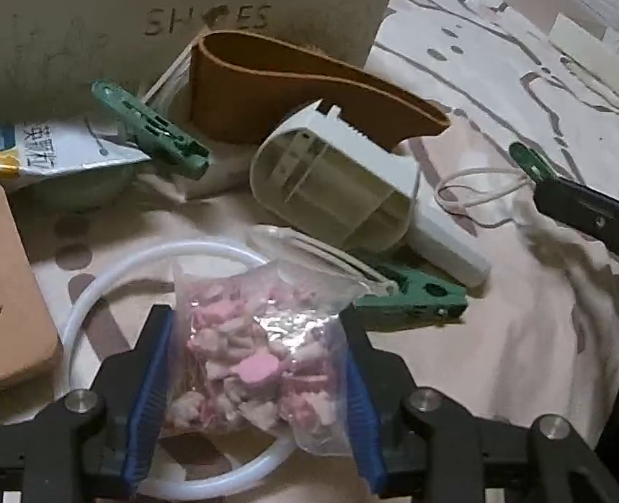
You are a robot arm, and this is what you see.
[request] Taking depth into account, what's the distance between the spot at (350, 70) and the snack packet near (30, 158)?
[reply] 126 mm
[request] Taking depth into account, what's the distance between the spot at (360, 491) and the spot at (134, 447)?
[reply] 79 mm
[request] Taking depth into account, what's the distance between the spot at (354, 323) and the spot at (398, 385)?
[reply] 25 mm
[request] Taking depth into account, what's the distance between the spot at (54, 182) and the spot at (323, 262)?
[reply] 104 mm
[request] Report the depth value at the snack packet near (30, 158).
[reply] 130 mm
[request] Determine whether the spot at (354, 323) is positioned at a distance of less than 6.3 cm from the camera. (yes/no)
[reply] no
